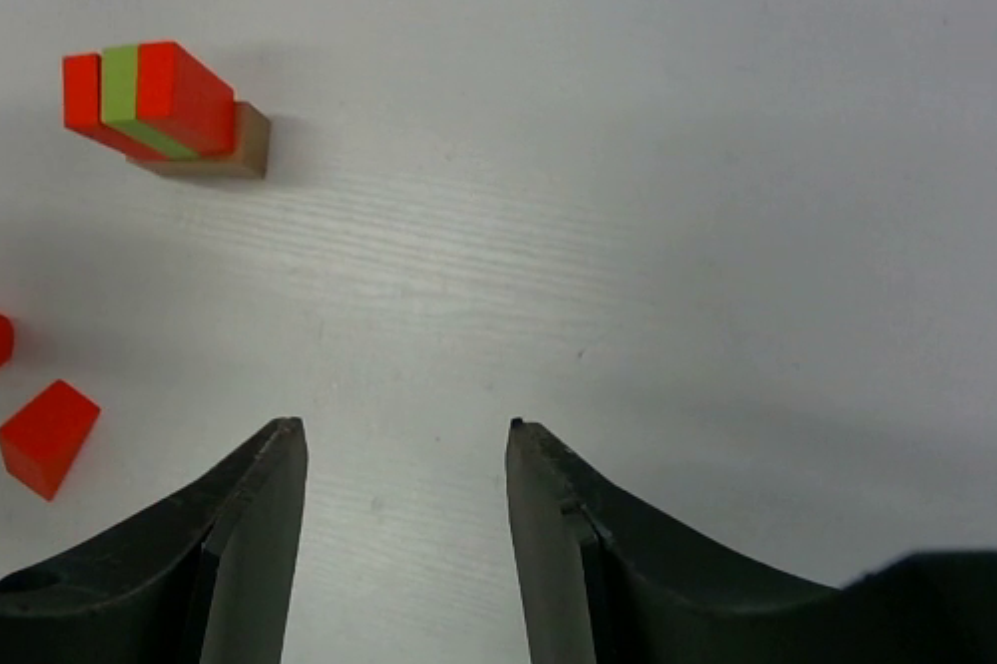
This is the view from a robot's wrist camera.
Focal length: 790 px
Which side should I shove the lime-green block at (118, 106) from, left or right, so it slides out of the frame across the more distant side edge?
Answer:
left
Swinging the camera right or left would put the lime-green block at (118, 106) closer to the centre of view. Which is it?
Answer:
left
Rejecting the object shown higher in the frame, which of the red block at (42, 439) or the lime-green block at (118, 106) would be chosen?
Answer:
the red block
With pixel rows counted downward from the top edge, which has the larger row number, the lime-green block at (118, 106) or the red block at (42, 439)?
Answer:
the red block
